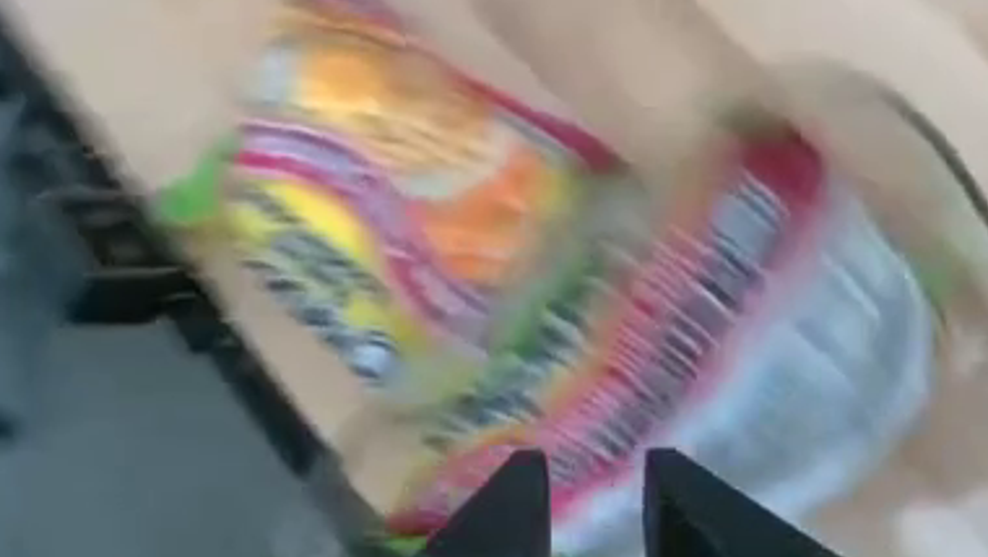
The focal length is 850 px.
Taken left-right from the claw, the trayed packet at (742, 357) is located 3 cm to the right.
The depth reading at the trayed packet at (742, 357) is 17 cm.
